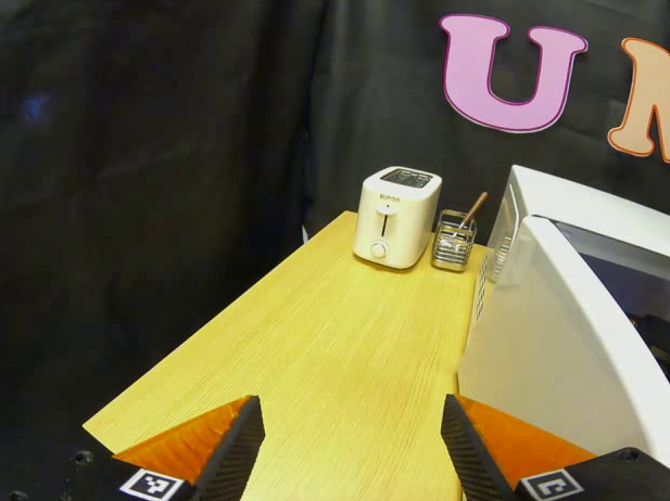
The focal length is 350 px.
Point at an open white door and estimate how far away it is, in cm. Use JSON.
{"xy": [568, 364], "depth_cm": 17.5}
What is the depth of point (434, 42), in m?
0.656
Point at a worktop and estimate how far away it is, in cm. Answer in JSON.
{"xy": [333, 375], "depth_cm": 39.3}
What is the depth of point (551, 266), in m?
0.231
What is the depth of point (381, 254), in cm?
62.7
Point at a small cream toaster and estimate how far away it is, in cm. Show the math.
Pixel: (396, 218)
Endpoints: (358, 210), (431, 224)
Size in the image = √((431 - 358)² + (224 - 210)²) = 74 px
Real size ≈ 13.6 cm
Distance from the camera = focal length · real size / size in the image = 350 · 13.6 / 74 = 64.3 cm
